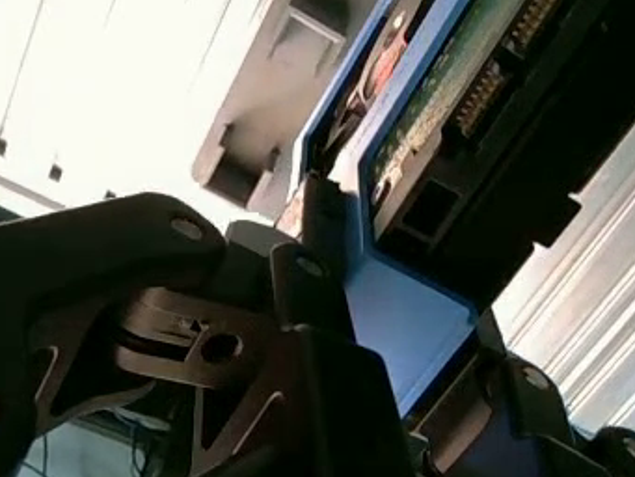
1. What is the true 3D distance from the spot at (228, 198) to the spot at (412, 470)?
0.417m.
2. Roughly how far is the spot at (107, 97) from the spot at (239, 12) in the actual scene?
0.105m.
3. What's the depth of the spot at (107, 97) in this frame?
0.498m.
